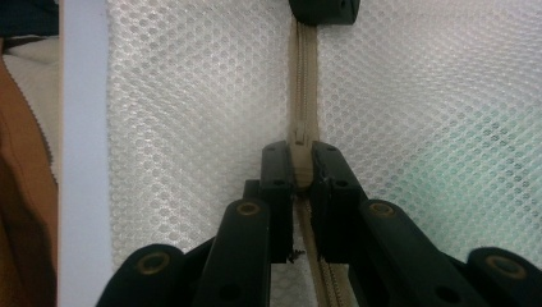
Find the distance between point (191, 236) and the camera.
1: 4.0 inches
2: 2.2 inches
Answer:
1
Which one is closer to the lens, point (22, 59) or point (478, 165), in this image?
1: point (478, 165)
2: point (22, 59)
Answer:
1
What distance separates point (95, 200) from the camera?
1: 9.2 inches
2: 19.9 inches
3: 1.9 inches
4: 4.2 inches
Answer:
4
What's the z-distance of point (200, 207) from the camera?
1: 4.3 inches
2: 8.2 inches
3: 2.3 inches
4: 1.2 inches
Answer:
1
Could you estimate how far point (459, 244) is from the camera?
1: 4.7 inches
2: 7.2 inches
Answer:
1
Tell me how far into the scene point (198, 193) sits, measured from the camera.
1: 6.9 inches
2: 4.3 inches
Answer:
2
